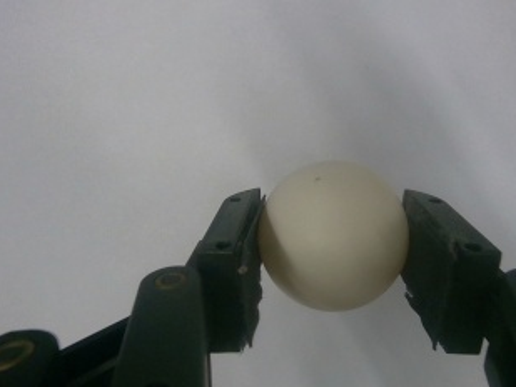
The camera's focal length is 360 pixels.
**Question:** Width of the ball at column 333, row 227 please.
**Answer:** 3.3 centimeters

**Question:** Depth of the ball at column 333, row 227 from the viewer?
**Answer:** 7.2 centimeters

